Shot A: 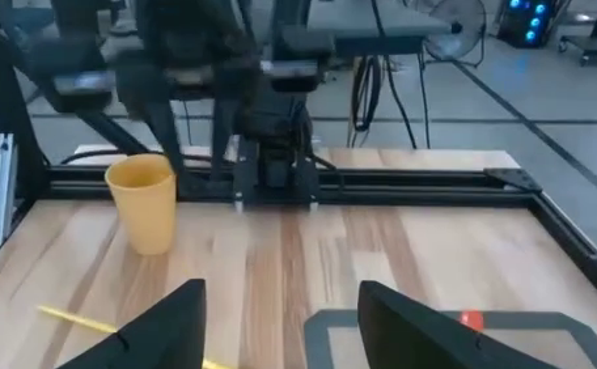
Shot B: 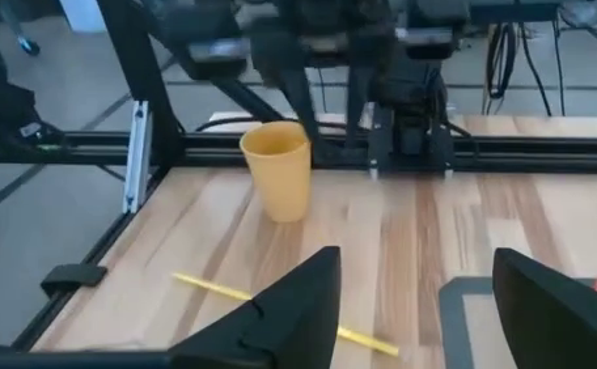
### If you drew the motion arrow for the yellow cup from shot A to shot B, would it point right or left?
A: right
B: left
A

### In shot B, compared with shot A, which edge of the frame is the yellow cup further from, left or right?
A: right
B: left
B

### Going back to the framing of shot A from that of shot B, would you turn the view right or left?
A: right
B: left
A

